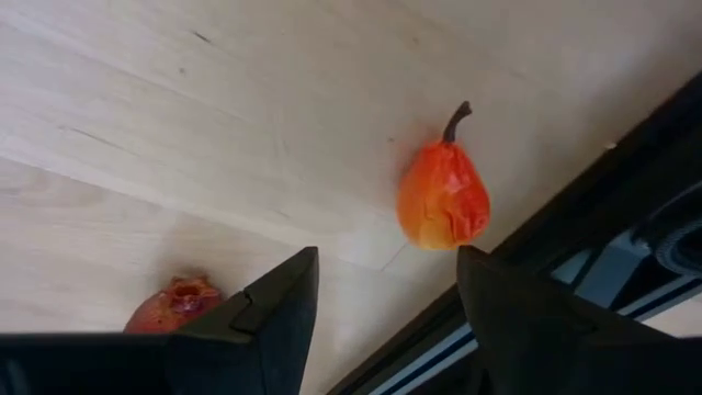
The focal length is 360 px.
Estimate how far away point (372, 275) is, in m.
0.158
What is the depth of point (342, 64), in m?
0.096
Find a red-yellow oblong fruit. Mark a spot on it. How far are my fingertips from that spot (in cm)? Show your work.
Where the fingertips would meet: at (387, 259), depth ≈ 10.9 cm
Red-yellow oblong fruit: at (442, 196), depth ≈ 10.4 cm
Forward = object depth - fingertip depth = 10.4 - 10.9 = -0.5 cm
Right of the fingertips ≈ 1.6 cm
Down from the fingertips ≈ -1.9 cm
Total distance = √(forward² + right² + down²) = √((-0.5)² + 1.6² + (-1.9)²) = 2.5 cm
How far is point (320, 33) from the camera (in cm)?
9.1
